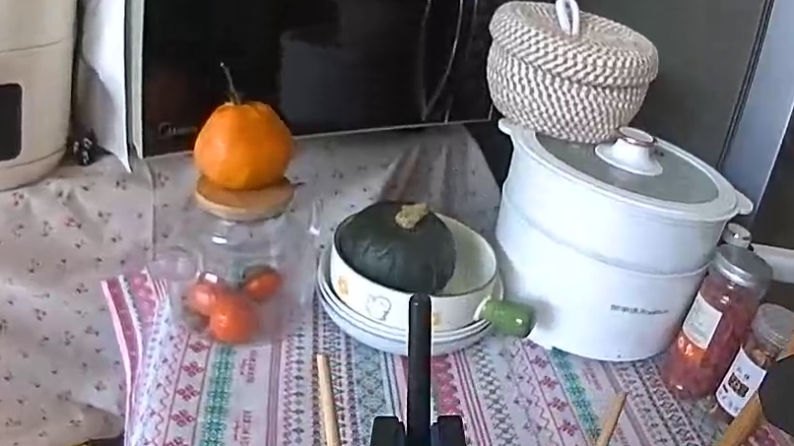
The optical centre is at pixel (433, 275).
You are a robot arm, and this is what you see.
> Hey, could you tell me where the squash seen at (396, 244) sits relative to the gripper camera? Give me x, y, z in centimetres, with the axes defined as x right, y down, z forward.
-1.9, -3.0, 50.6
